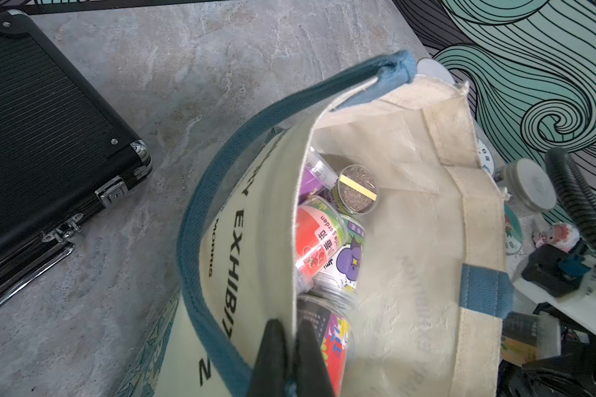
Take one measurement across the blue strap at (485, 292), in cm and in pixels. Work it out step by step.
True span ≈ 4.2 cm
Edges: (481, 312), (490, 269)
Apparent span = √((490 − 481)² + (312 − 269)²) = 44 px
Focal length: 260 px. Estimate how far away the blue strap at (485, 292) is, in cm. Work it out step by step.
Depth = focal length × true span ÷ apparent span = 260 × 4.2 ÷ 44 = 24.8 cm
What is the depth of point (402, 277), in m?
0.305
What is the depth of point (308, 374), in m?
0.068
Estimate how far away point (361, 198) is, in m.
0.314
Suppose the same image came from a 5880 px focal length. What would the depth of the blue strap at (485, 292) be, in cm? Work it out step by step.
Depth = focal length × true span ÷ apparent span = 5880 × 4.2 ÷ 44 = 561.3 cm
